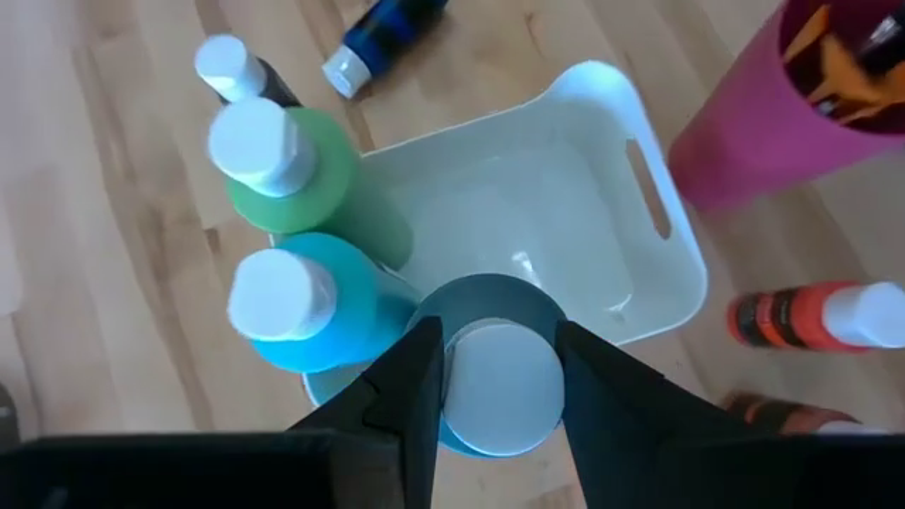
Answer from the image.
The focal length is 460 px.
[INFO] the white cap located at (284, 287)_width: 0.031 m.
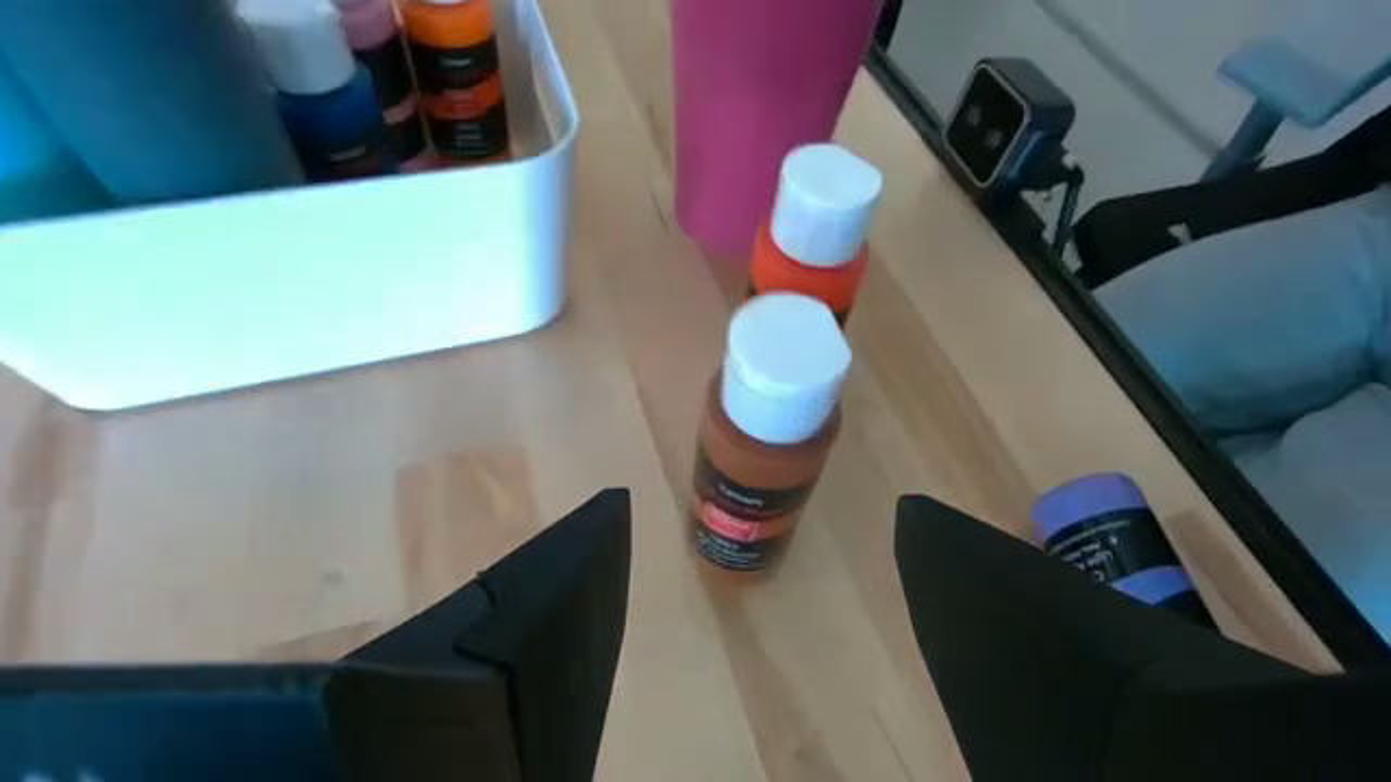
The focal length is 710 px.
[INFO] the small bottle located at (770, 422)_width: 0.030 m.
